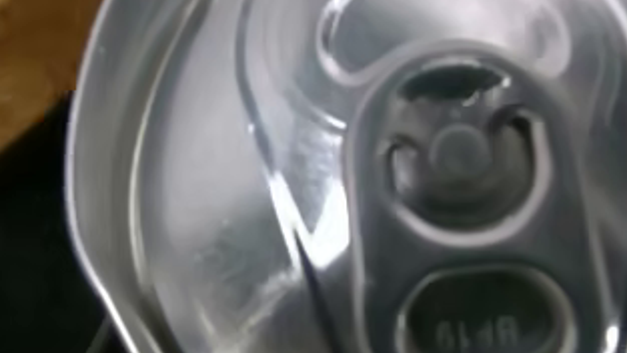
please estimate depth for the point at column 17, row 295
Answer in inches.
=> 8.0 inches
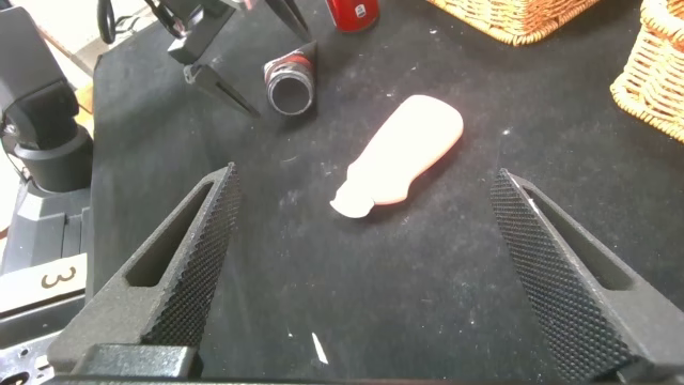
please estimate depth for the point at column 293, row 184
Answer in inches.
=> 12.5 inches
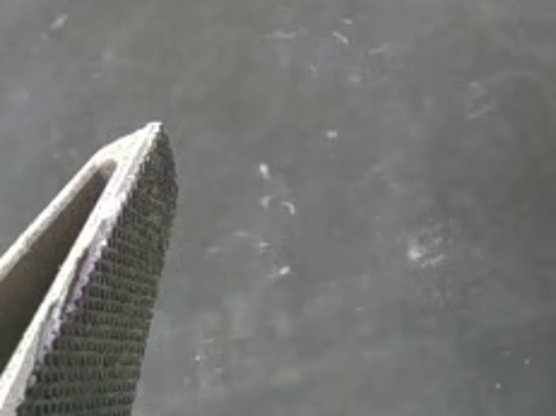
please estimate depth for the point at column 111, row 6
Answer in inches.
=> 19.5 inches
